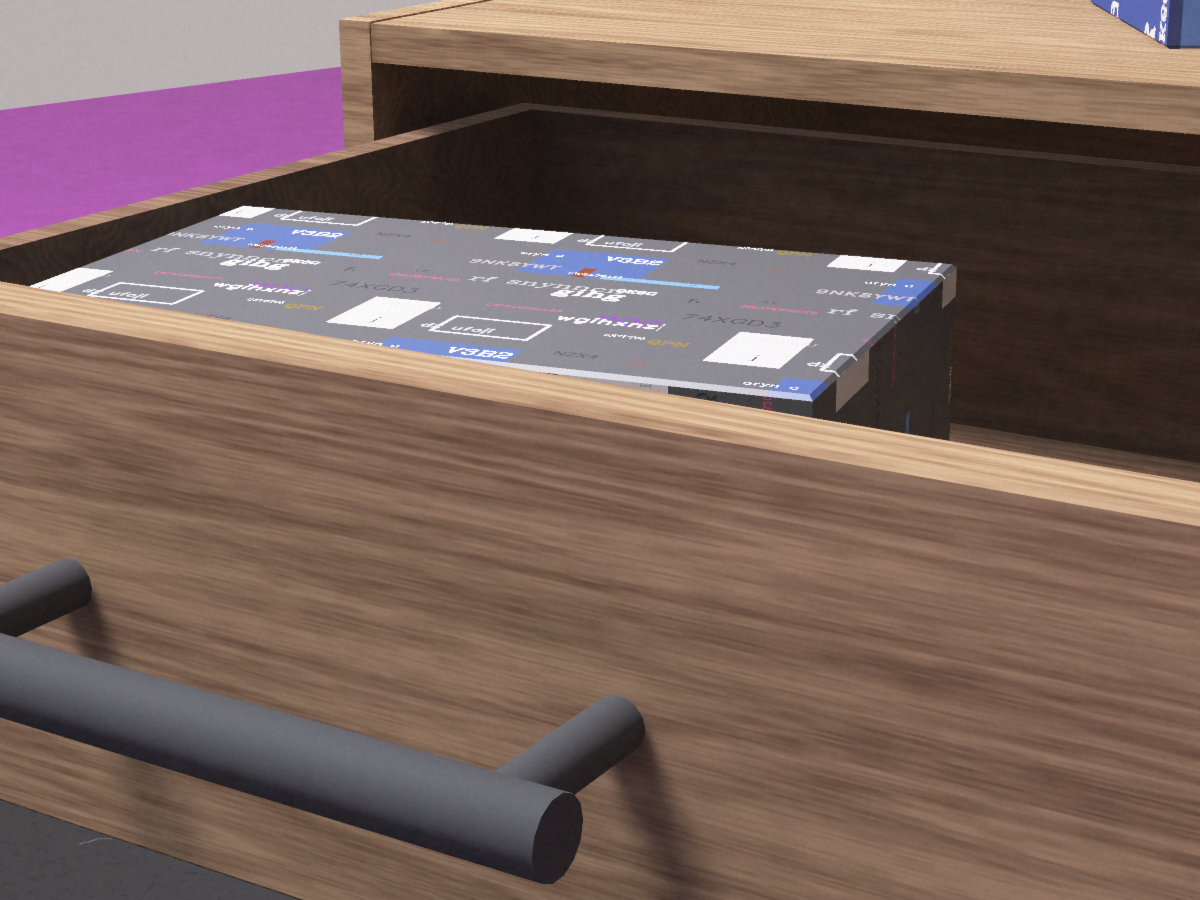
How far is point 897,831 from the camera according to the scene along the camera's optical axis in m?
0.267

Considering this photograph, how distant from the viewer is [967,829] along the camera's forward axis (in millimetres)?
262

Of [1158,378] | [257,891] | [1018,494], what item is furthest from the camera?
[257,891]

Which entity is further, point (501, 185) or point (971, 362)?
point (501, 185)

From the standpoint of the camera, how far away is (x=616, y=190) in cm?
57.3

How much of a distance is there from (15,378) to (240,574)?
4.8 centimetres

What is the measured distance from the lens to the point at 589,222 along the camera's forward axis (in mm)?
581

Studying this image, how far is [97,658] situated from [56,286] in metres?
0.106

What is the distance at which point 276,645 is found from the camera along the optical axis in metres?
0.314

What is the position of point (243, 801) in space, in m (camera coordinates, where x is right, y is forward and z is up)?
(-0.053, 0.327, -0.052)

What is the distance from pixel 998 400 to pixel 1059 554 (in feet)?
0.955

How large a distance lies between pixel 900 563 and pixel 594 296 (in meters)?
0.159

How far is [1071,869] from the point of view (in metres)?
0.256

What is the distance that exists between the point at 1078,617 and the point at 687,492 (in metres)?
0.051

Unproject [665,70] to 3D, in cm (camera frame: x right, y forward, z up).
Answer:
(1.5, 50.1, 8.6)

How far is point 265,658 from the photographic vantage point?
1.038 feet

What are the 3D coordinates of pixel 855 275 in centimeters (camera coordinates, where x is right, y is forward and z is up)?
(4.9, 41.9, 3.3)

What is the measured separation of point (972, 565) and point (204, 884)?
34.1cm

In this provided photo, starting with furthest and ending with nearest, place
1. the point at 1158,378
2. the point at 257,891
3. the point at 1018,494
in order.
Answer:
the point at 257,891, the point at 1158,378, the point at 1018,494

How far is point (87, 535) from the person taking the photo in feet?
1.080

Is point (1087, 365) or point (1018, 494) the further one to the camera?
point (1087, 365)

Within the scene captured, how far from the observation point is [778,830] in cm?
27.6
